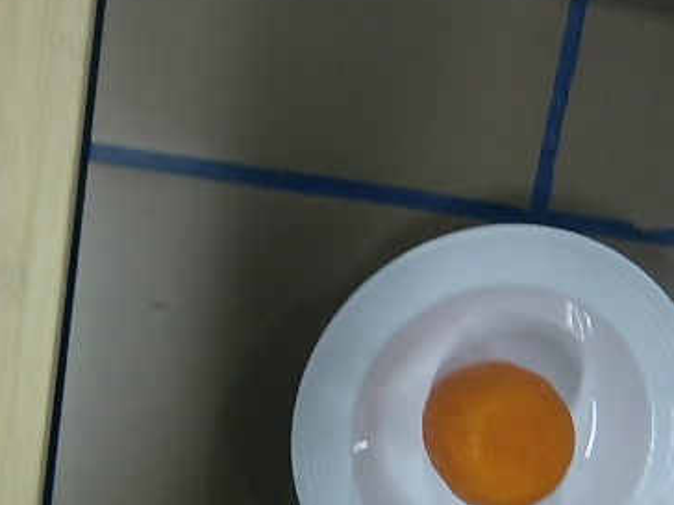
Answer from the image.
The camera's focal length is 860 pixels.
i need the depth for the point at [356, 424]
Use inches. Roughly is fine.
18 inches
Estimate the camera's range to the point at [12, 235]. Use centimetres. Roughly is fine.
42 centimetres
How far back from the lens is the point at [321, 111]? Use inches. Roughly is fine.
18 inches
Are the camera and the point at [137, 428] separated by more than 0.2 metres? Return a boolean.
True
